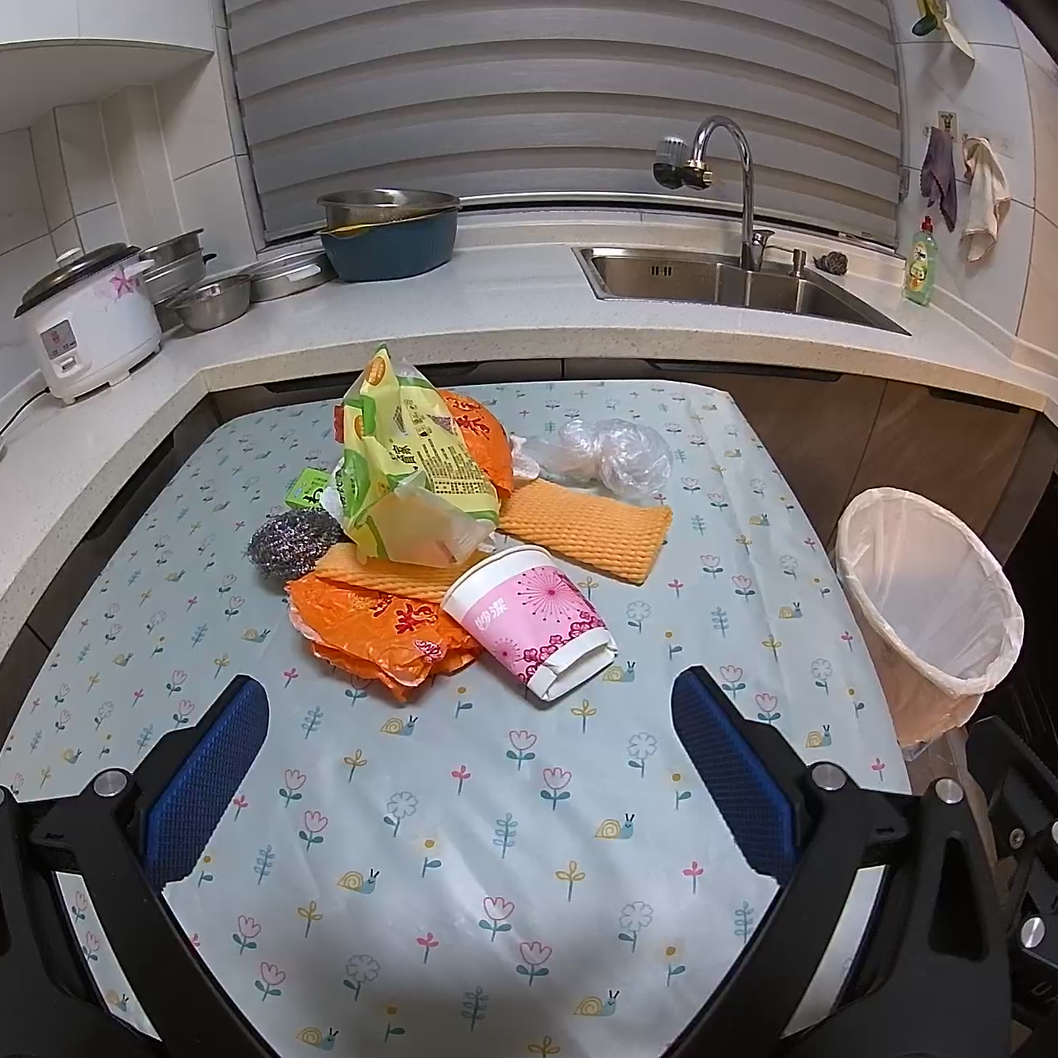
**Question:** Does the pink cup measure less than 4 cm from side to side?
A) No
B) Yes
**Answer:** A

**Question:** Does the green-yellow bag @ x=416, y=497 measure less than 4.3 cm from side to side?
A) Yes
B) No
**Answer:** B

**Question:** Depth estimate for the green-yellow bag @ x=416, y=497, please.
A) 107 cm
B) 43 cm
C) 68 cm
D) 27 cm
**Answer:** D

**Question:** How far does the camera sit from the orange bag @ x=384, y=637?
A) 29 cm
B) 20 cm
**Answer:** A

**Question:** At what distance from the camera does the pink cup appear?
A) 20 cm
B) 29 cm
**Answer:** B

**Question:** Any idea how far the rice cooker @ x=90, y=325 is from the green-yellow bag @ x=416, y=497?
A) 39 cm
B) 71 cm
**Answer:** B

